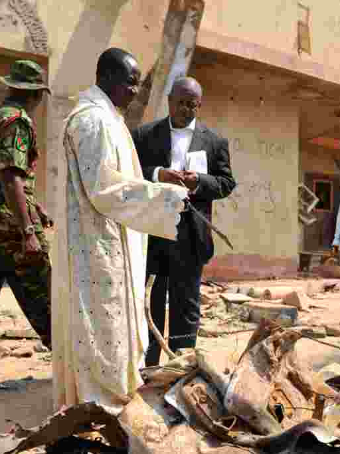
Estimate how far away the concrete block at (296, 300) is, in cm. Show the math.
Opposite edges: (283, 296), (310, 306)
Physical size ≈ 35.0 cm
Apparent size = √((310 − 283)² + (306 − 296)²) = 29 px
Focal length ≈ 510 px
Depth = focal length × physical size ÷ apparent size = 510 × 35.0 ÷ 29 = 615.5 cm
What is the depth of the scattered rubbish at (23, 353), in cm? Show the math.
Opposite edges: (10, 352), (34, 352)
Physical size ≈ 17.8 cm
Apparent size = 34 − 10 = 24 px
Depth = focal length × physical size ÷ apparent size = 510 × 17.8 ÷ 24 = 378.2 cm
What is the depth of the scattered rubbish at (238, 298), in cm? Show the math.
Opposite edges: (221, 298), (253, 298)
Physical size ≈ 36.5 cm
Apparent size = 253 − 221 = 32 px
Depth = focal length × physical size ÷ apparent size = 510 × 36.5 ÷ 32 = 581.7 cm
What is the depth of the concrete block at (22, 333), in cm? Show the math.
Opposite edges: (2, 334), (36, 334)
Physical size ≈ 29.1 cm
Apparent size = 36 − 2 = 34 px
Depth = focal length × physical size ÷ apparent size = 510 × 29.1 ÷ 34 = 436.5 cm
